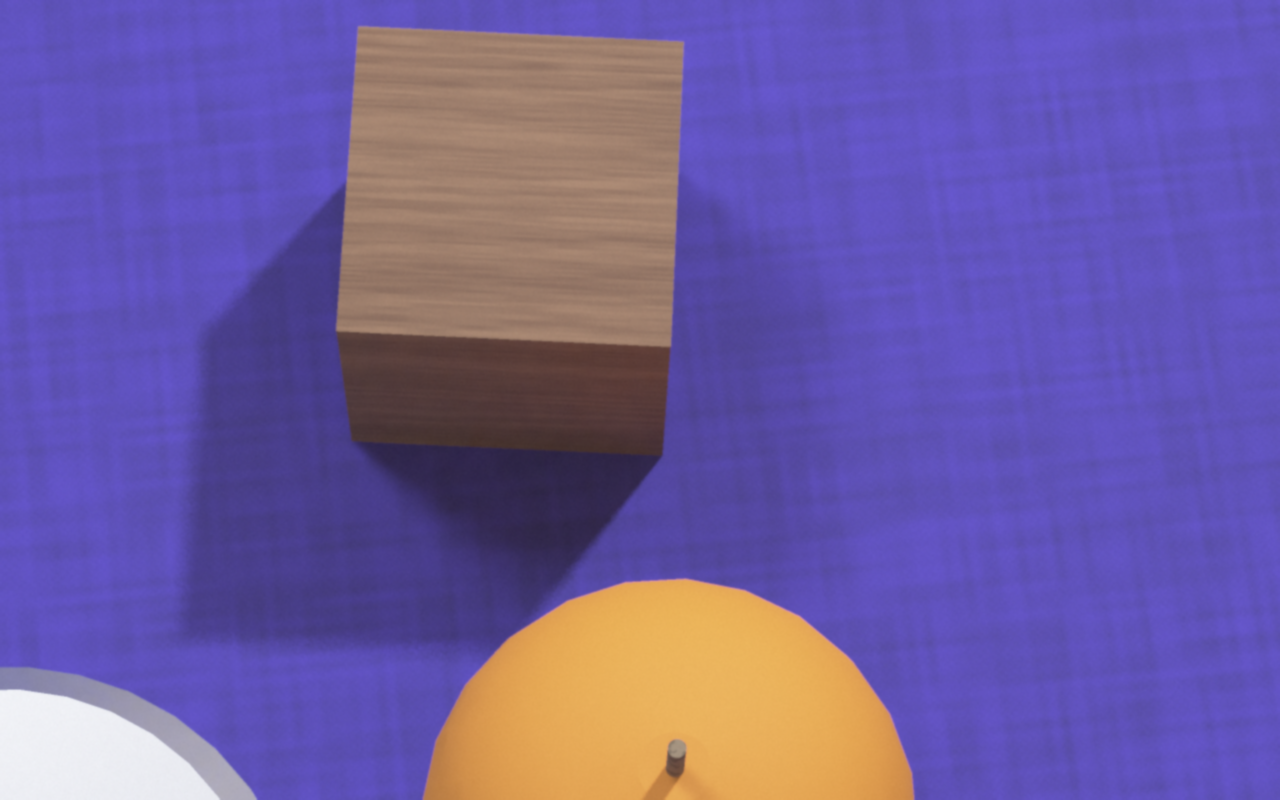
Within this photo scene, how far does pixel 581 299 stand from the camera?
23.36 inches

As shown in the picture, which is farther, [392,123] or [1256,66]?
[1256,66]

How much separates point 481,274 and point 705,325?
0.059 metres

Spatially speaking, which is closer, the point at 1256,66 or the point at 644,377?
the point at 644,377

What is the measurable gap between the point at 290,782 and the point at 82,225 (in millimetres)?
94

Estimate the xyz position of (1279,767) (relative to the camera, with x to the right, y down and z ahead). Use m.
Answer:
(0.094, 0.054, 0.621)

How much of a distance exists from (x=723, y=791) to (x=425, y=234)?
0.096 meters

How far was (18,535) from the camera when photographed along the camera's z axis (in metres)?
0.629

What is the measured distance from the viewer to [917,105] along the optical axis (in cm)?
65.6

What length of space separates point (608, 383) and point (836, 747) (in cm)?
7.3

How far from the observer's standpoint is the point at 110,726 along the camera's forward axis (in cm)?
50.6

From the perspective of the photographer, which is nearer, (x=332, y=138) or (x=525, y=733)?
(x=525, y=733)

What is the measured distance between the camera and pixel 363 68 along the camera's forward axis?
1.984 feet

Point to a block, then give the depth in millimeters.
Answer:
(510,240), 596 millimeters

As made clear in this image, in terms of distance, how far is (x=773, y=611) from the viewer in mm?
578

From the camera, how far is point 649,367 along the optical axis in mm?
599

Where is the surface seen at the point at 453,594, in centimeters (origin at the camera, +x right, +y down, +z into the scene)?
(-2.8, 2.9, 62.7)

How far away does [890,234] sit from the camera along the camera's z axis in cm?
64.8
